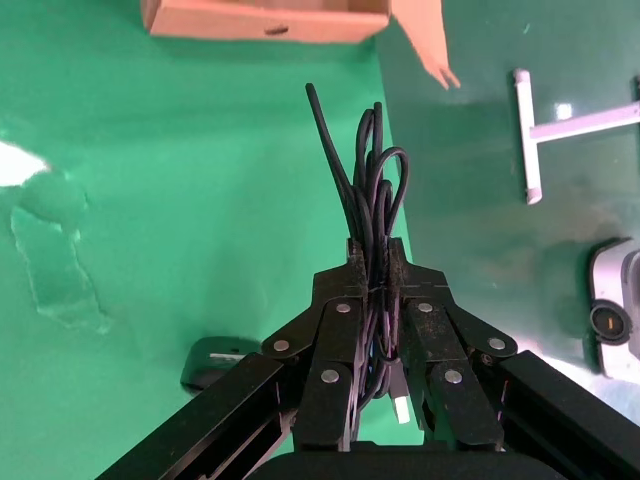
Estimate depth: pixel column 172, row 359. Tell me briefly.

315 mm from the camera.

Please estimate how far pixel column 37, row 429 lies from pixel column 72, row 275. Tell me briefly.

About 98 mm.

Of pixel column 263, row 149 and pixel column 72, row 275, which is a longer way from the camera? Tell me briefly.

Farther: pixel column 263, row 149

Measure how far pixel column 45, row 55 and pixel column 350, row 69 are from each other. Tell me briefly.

Looks like 224 mm.

